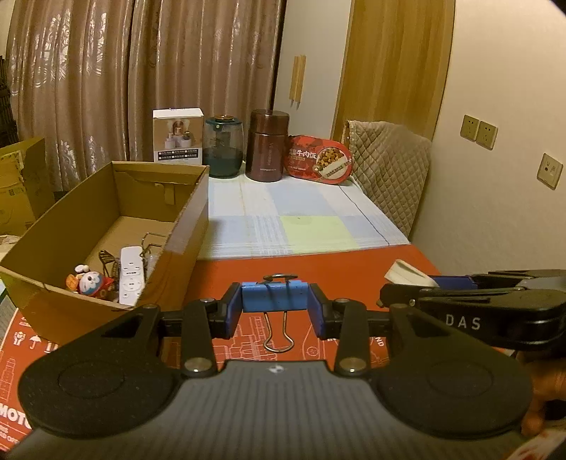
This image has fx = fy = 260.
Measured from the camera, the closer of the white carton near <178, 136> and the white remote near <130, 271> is the white remote.
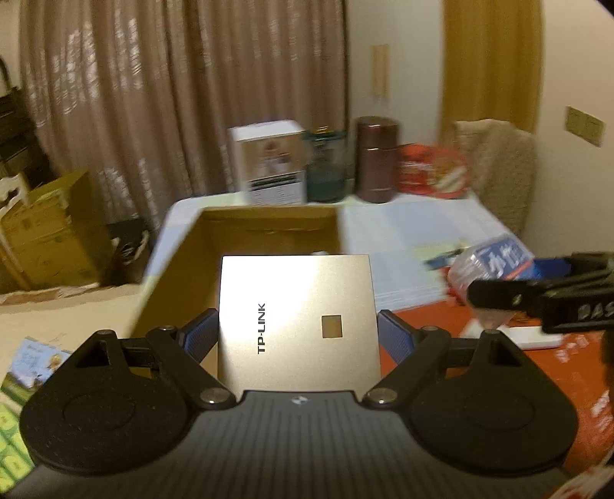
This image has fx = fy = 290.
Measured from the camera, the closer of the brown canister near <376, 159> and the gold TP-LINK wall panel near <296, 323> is the gold TP-LINK wall panel.
